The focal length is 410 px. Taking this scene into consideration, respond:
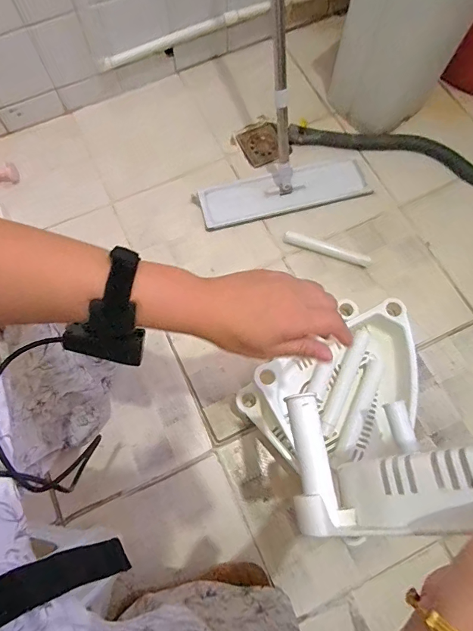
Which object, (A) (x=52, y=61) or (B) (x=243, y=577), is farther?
(A) (x=52, y=61)

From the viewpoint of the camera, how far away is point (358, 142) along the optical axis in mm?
1009

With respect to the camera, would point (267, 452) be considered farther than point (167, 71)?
No

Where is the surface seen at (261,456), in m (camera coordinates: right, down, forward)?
(0.045, 0.266, 0.783)

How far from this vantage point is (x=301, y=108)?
106.1 cm

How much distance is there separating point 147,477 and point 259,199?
644 millimetres

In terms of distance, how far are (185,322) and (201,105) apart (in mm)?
991

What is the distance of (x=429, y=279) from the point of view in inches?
36.15

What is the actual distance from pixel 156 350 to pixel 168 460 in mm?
217

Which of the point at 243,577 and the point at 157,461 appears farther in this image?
the point at 157,461

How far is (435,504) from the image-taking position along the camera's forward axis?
29.9cm

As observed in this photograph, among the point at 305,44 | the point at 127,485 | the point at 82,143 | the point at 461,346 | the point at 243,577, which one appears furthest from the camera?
the point at 305,44

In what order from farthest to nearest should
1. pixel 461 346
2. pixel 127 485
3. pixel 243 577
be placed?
1. pixel 461 346
2. pixel 127 485
3. pixel 243 577

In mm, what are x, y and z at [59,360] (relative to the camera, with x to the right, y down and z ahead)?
(-221, 55, 497)

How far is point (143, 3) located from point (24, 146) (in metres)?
0.460

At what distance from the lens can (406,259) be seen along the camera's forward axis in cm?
93.3

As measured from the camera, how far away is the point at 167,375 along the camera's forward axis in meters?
0.826

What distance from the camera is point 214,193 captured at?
37.37 inches

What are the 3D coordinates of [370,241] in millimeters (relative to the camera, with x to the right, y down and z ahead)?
(305, -173, 944)

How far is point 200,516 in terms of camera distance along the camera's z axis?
74.7 centimetres

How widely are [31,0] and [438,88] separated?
98.4cm

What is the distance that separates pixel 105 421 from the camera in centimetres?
77.5

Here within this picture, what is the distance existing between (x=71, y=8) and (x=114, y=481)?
99.0 centimetres
